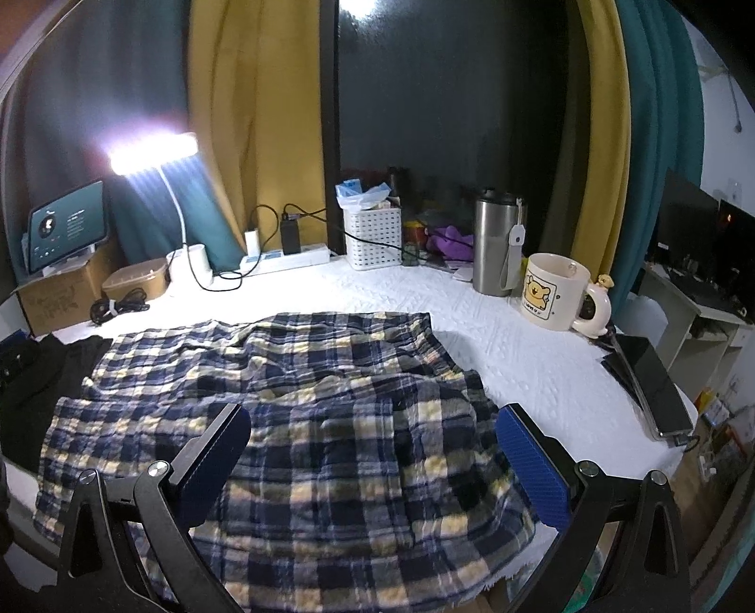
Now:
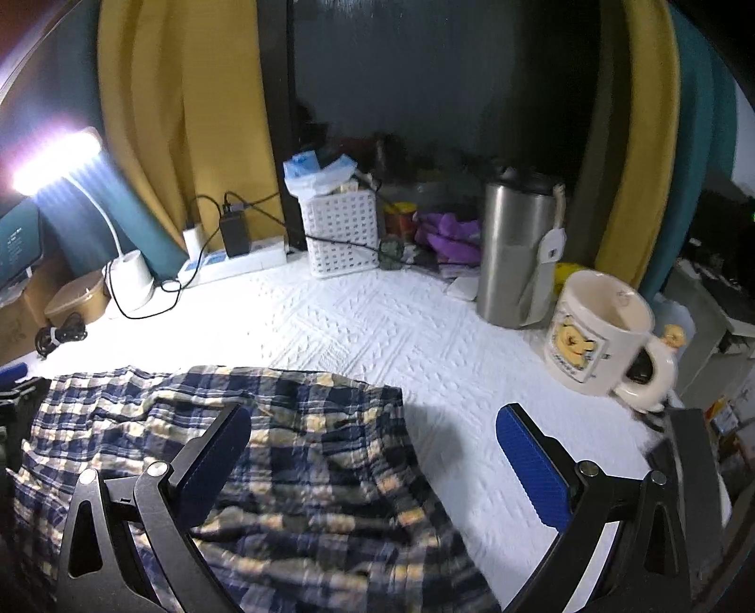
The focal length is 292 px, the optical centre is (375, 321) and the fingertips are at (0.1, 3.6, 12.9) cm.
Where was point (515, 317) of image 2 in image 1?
[499, 286]
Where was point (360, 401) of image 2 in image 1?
[407, 321]
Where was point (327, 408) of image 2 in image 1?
[386, 326]
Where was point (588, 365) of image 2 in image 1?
[547, 305]
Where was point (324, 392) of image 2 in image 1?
[381, 321]
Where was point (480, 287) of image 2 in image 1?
[474, 271]
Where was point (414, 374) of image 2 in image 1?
[435, 316]
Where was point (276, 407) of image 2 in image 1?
[350, 328]
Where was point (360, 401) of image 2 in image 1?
[406, 321]
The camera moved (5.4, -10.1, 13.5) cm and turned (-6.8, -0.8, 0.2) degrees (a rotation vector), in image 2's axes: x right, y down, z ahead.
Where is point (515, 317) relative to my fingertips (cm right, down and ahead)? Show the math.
In image 1: (499, 286)
Lens distortion: small
With the camera's turn undone = (499, 286) rotated by (6.8, 0.8, -0.2) degrees = (506, 249)
Parallax in y = 249 - 317 = -68 px
Pixels from centre = 249 - 321 = -72 px
Depth = (focal length * move down - pixels from centre * move ahead) / parallax = (292 * (-10.1) - (-72) * 13.5) / (-68) = (-2949.2 - (-972)) / (-68) = -1977.2 / (-68) = 29.1 cm
Right of the camera ≈ 15.2 cm
Down from the camera ≈ -0.5 cm
From the fingertips = (right, down, depth) - fingertips = (15.2, -0.5, 29.1) - (0.1, 3.6, 12.9) = (15.1, -4.1, 16.2) cm
Between the fingers? no
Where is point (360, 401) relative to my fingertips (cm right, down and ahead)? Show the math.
In image 1: (407, 321)
Lens distortion: small
With the camera's turn undone = (407, 321) rotated by (6.8, 0.8, -0.2) degrees = (411, 286)
Parallax in y = 286 - 401 = -115 px
Pixels from centre = 286 - 321 = -35 px
Depth = (focal length * move down - pixels from centre * move ahead) / parallax = (292 * (-10.1) - (-35) * 13.5) / (-115) = (-2949.2 - (-472.5)) / (-115) = -2476.7 / (-115) = 21.5 cm
Right of the camera ≈ -1.2 cm
Down from the camera ≈ 6.1 cm
From the fingertips = (right, down, depth) - fingertips = (-1.2, 6.1, 21.5) - (0.1, 3.6, 12.9) = (-1.3, 2.5, 8.6) cm
Between the fingers? no
